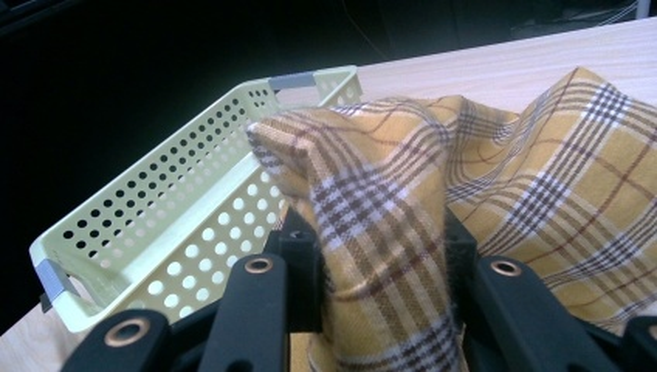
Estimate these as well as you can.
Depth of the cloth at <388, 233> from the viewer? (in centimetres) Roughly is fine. around 7 centimetres
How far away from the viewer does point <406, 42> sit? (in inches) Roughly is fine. around 60 inches
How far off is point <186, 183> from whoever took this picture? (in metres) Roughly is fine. around 0.41 metres
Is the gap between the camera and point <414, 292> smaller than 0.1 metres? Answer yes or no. yes
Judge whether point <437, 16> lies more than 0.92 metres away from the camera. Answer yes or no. yes
